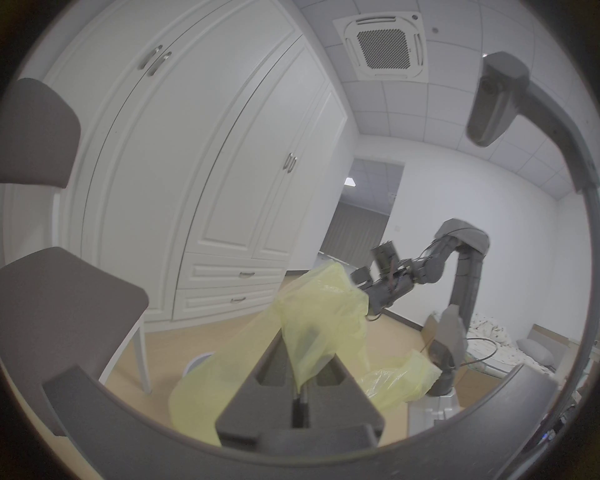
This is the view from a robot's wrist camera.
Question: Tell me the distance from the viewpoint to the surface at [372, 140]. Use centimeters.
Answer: 258.3 centimeters

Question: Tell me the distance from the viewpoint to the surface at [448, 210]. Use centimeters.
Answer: 183.1 centimeters

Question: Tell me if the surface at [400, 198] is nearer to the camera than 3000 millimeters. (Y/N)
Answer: Y

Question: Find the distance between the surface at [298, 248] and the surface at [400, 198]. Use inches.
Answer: 69.9 inches

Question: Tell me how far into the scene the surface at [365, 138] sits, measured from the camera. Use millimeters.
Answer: 2662 millimeters

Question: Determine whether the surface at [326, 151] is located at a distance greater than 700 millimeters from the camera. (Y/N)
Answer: Y

